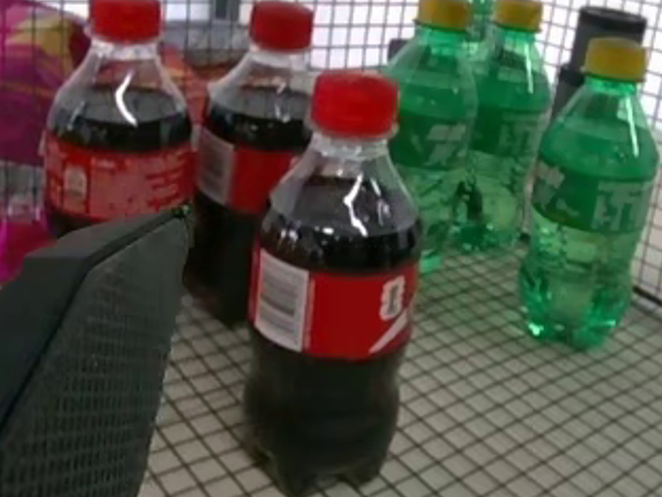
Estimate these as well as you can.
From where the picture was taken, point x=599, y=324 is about 432 mm away.
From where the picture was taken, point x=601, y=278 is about 418 mm away.
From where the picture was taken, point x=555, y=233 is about 414 mm away.
